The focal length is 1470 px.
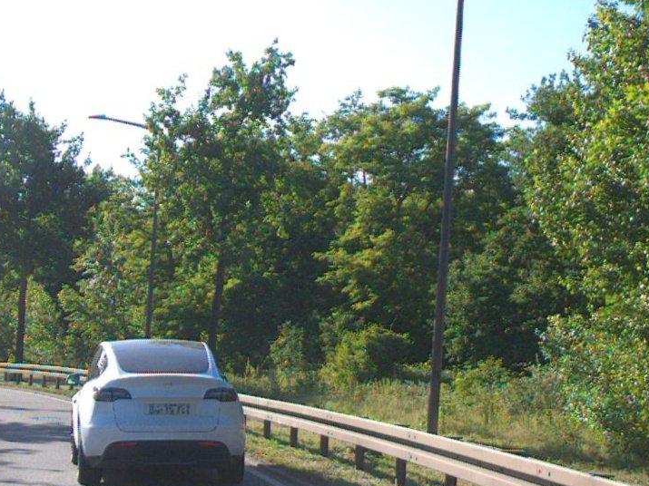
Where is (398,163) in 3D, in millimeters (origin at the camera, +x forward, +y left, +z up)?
(56118, -2802, 2860)

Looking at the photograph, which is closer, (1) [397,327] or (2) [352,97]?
(1) [397,327]

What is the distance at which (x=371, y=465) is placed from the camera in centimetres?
1829

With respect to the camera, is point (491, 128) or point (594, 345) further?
point (491, 128)

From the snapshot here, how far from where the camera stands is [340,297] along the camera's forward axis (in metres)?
62.9

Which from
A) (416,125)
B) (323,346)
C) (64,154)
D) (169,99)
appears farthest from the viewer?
(416,125)

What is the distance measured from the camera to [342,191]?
59089 millimetres

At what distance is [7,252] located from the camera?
54.4 meters

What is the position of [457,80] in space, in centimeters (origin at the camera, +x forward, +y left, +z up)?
(2737, -242, 284)

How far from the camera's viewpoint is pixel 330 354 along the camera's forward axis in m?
48.3

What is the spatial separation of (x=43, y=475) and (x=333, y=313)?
4830 centimetres

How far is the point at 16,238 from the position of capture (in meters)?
53.7

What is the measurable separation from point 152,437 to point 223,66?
18.0m

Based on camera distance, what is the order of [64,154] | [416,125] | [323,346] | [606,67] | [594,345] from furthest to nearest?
[416,125], [323,346], [64,154], [594,345], [606,67]

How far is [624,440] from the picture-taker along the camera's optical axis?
70.3ft

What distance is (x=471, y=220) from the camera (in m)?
54.9

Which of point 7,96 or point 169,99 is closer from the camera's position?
point 169,99

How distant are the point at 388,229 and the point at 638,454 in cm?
3407

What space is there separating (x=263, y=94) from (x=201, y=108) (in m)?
1.40

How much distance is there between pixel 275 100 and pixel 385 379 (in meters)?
14.1

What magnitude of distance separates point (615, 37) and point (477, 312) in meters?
25.5

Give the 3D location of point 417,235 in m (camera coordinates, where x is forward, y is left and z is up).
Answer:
(55.18, -3.46, 0.26)

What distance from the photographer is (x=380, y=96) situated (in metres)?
59.6
